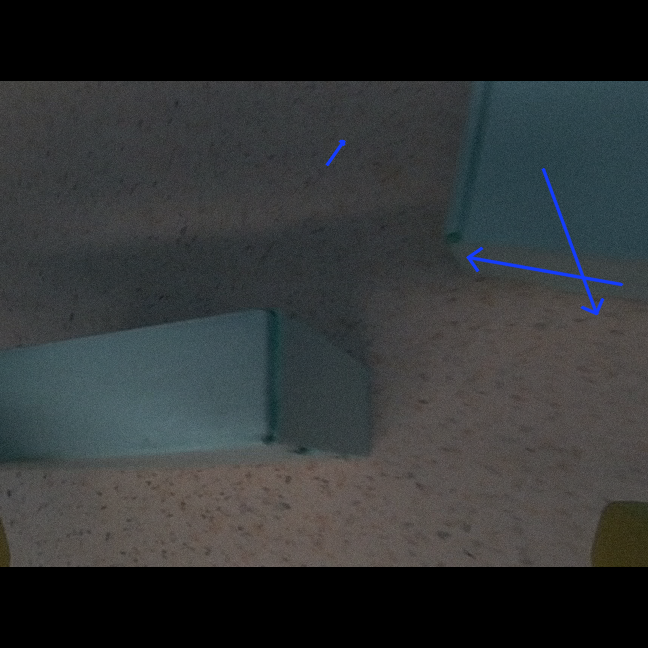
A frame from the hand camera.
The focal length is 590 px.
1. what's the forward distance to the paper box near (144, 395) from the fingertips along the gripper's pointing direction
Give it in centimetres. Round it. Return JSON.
{"value_cm": 9}
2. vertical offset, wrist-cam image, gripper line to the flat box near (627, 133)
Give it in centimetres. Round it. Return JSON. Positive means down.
{"down_cm": -4}
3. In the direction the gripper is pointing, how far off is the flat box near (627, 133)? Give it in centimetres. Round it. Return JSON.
{"value_cm": 15}
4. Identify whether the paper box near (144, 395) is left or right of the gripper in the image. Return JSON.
{"value": "left"}
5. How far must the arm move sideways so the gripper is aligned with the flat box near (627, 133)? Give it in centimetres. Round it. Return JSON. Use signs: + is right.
{"right_cm": 12}
